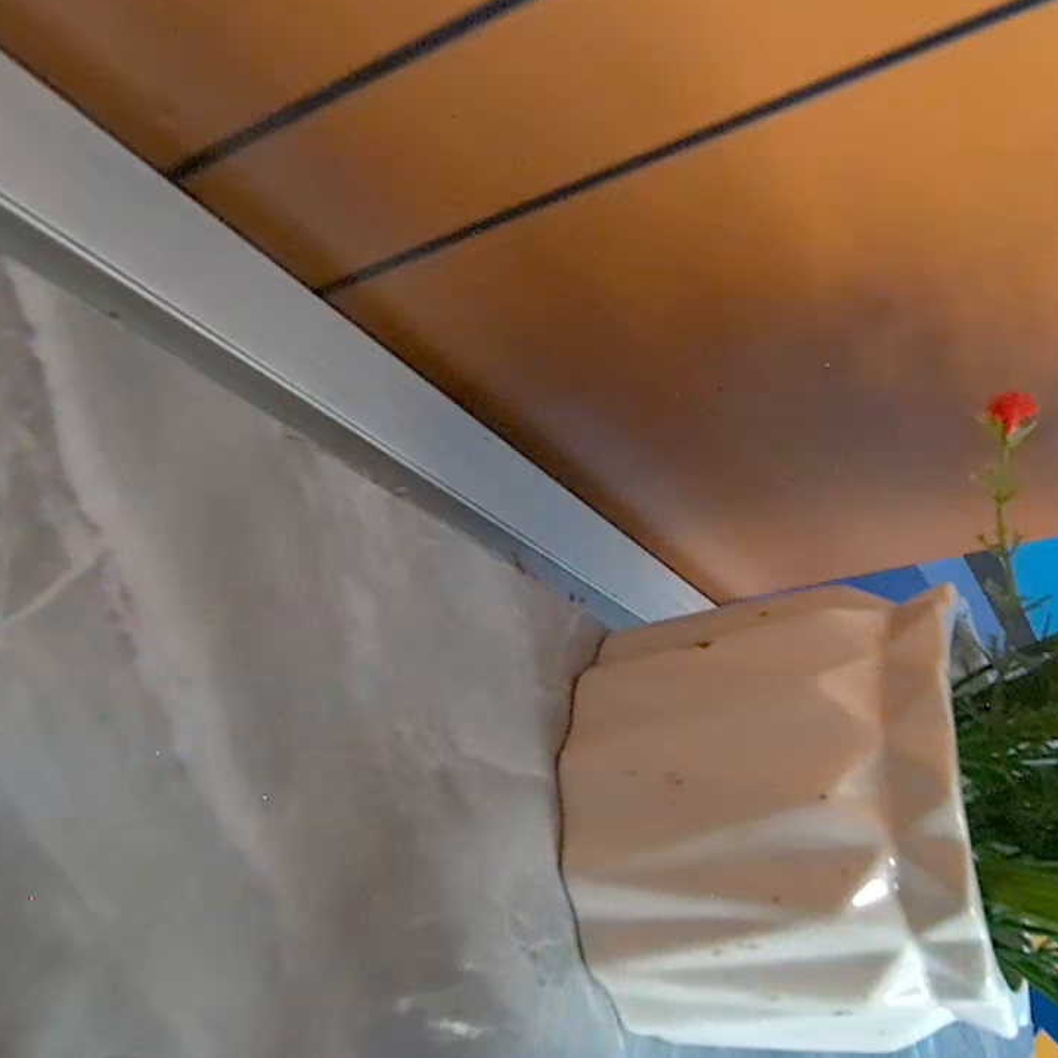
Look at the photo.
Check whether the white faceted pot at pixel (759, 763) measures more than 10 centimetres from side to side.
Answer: No.
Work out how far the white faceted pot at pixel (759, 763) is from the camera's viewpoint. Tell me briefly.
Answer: The camera sees the white faceted pot at pixel (759, 763) at a depth of 190 millimetres.
